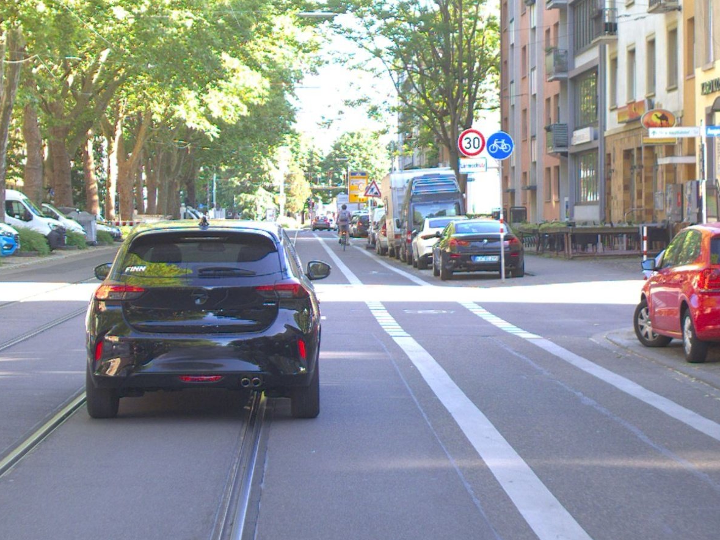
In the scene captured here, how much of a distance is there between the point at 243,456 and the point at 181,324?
1366 mm

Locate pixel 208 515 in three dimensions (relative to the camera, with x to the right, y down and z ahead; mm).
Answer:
(-776, 1248, 10725)

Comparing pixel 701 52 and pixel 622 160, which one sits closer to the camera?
pixel 701 52

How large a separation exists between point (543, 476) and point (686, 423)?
153 inches

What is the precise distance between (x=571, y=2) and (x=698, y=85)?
2258 cm

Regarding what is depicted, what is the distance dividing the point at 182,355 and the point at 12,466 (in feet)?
5.94

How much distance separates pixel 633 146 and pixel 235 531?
198 feet

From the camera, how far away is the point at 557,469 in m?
12.9

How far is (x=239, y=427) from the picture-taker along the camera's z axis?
49.2ft

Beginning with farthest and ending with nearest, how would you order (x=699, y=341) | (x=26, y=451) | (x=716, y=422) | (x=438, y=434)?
1. (x=699, y=341)
2. (x=716, y=422)
3. (x=438, y=434)
4. (x=26, y=451)

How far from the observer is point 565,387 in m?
19.3

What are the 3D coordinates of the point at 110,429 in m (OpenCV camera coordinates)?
(-1.74, 1.11, 14.58)

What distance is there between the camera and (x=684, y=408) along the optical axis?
17254 mm

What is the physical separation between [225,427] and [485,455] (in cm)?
232

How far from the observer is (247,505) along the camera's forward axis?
36.7 ft

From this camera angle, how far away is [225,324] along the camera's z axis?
47.3 feet

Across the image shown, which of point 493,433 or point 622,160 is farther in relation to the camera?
point 622,160

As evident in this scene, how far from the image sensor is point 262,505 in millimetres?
10929

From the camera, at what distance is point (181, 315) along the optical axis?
1433 cm

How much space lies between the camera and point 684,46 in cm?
6019

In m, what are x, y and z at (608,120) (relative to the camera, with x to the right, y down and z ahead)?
(9.04, -5.39, 76.27)

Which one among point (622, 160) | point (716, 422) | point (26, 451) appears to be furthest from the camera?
point (622, 160)

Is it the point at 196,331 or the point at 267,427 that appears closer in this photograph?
the point at 196,331
